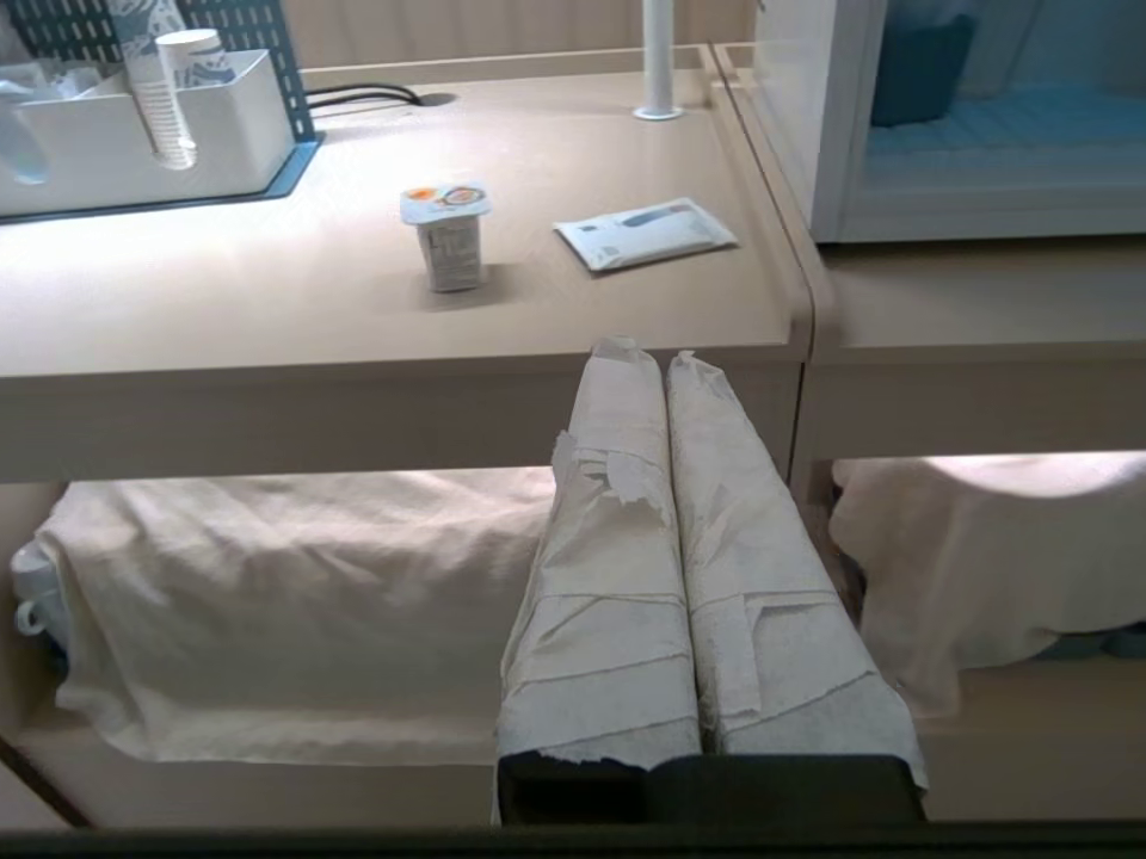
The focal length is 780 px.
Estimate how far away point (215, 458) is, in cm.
57.1
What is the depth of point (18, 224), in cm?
74.7
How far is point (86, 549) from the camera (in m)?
0.84
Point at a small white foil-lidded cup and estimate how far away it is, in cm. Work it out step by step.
Location: (444, 206)
Edges: (445, 185), (445, 291)
Apparent size = 291 - 185 = 106 px
Real size ≈ 7.8 cm
Distance = focal length × real size / apparent size = 780 × 7.8 / 106 = 57.4 cm
